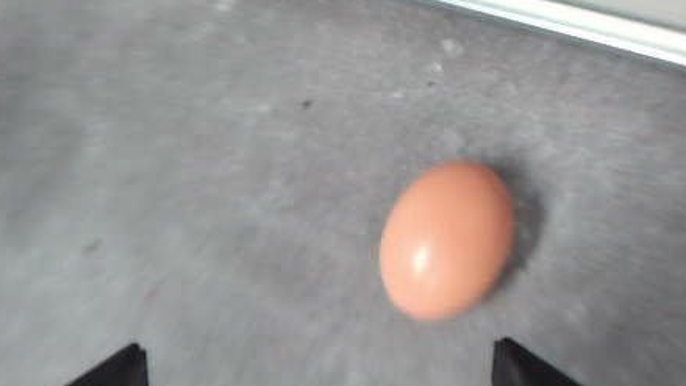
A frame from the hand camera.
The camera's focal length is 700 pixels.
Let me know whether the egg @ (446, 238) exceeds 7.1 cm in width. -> No
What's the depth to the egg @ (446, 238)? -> Depth: 240 mm.
